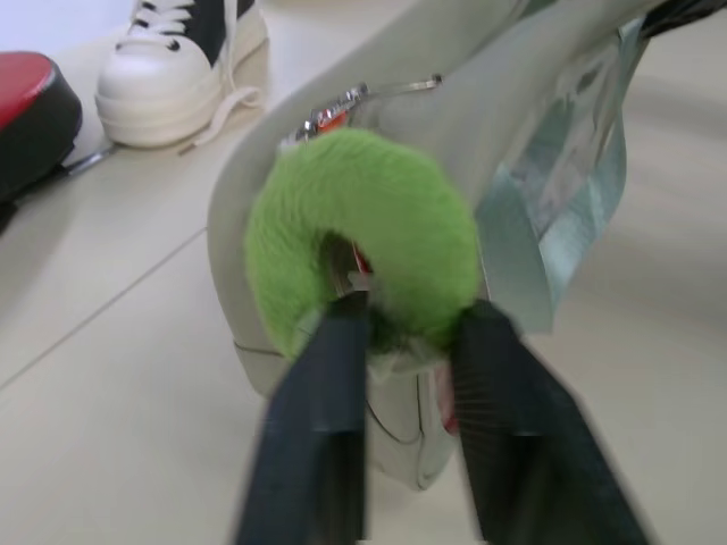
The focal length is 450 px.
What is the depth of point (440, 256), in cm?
7.9
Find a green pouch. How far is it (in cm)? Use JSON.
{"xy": [500, 126], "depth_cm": 11.4}
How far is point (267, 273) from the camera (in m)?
0.092
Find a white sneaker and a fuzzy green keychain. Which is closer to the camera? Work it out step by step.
White sneaker: pixel (182, 64), depth ≈ 36.1 cm
Fuzzy green keychain: pixel (375, 221), depth ≈ 8.1 cm
Compare the depths: 8.1 < 36.1
Closer to the camera: fuzzy green keychain
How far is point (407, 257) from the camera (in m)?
0.081
